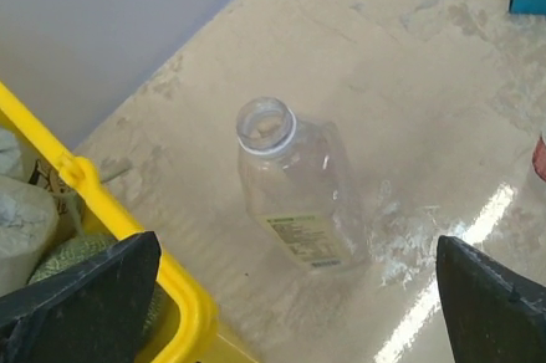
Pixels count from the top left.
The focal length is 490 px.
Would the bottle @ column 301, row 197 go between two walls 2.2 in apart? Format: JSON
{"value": false}

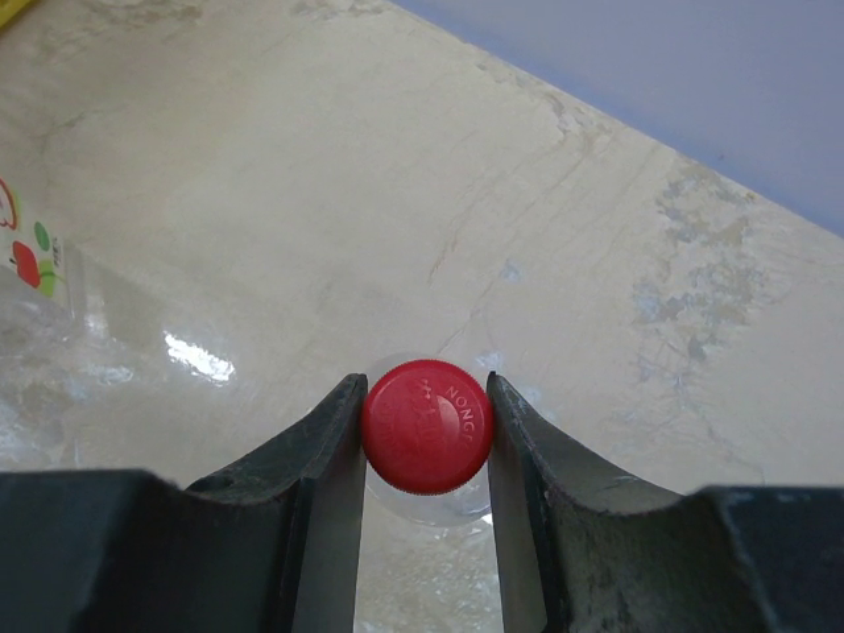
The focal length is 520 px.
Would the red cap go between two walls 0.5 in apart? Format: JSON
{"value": false}

